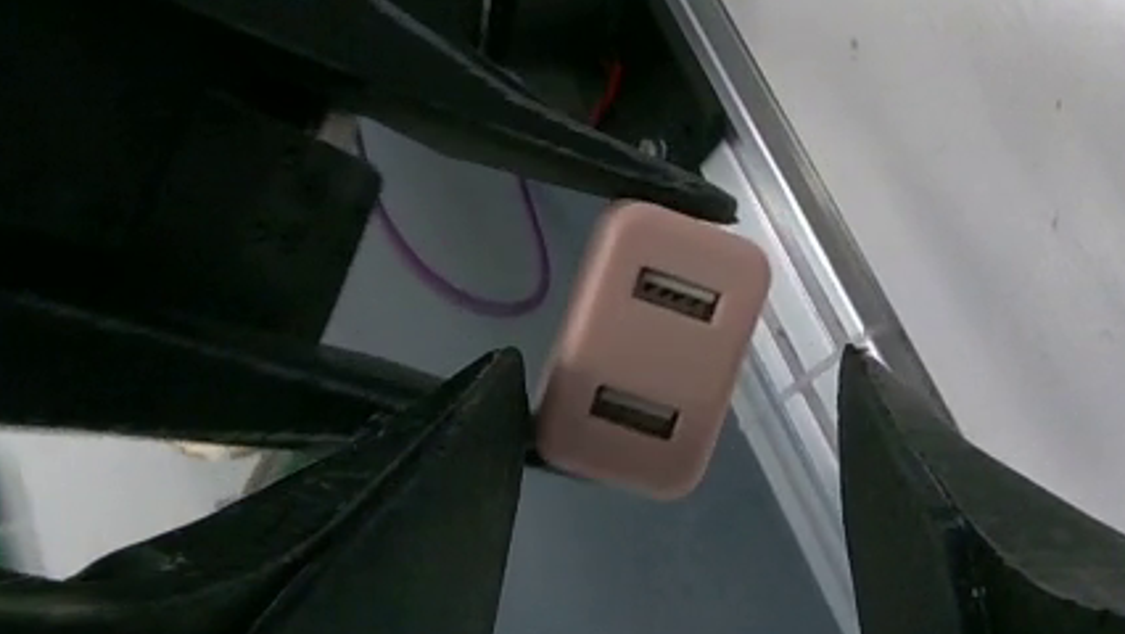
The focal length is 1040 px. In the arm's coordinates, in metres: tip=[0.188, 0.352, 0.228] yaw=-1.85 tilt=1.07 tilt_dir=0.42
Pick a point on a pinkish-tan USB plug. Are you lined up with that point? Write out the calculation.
Pinkish-tan USB plug: at (669, 299)
Where the gripper would land if lowered straight down: (677, 368)
Error right in the picture ≈ -0.002 m
Error up in the picture ≈ 0.010 m
Picture right, in the arm's axes = (cos(yaw), sin(yaw)) = (cos(-1.85), sin(-1.85)) = (-0.276, -0.961)
Picture up, in the arm's axes = (-sin(yaw), cos(yaw)) = (0.961, -0.276)
Move = error right × picture right + error up × picture up = -0.002 × (-0.276, -0.961) + 0.010 × (0.961, -0.276) = (0.010, -0.001) m
New position = tip + move = (0.188, 0.352) + (0.010, -0.001) = (0.198, 0.351) m
Distance to move = √(0.010² + (-0.001)²) = 0.010 m
Lined up (within 0.02 m)? 0.010 < 0.02, so yes
